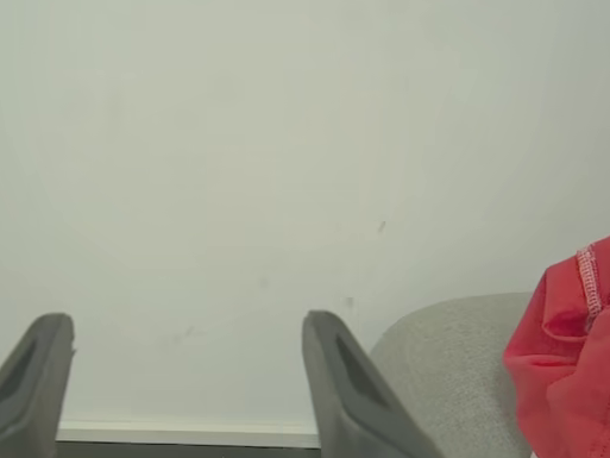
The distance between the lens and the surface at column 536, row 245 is 0.646 metres.
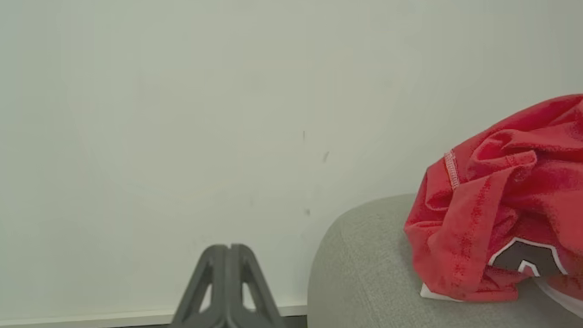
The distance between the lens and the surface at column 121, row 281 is 0.712 metres.
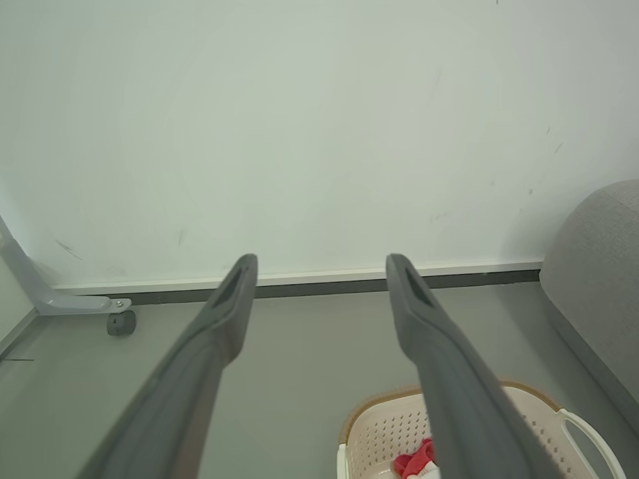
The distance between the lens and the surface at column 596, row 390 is 0.548 metres.
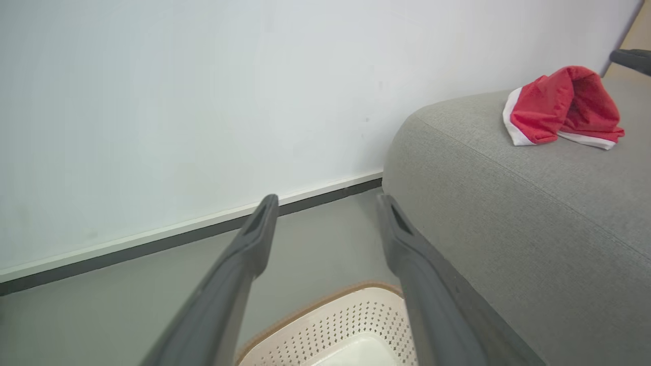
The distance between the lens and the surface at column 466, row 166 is 0.427 metres.
